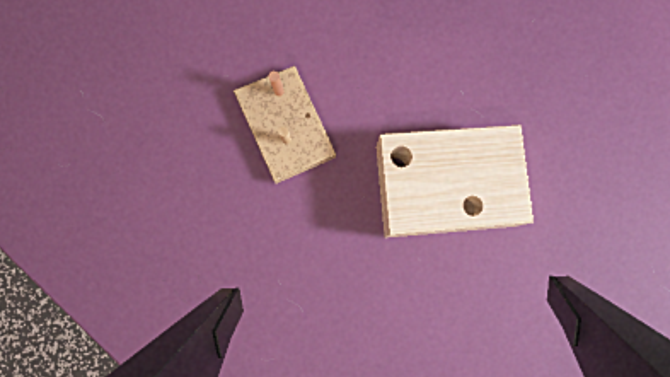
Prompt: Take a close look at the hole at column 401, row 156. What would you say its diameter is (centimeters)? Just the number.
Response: 1.7

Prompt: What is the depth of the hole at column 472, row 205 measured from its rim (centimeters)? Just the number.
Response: 2.1

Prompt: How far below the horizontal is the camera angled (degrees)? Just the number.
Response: 80

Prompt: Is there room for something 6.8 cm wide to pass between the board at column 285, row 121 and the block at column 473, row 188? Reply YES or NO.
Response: NO.

